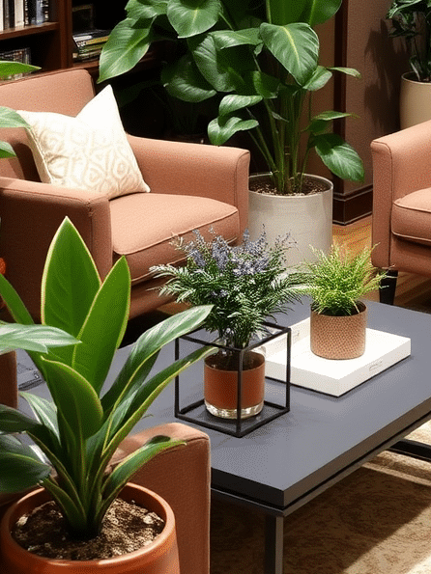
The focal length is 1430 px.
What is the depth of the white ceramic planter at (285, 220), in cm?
489.5
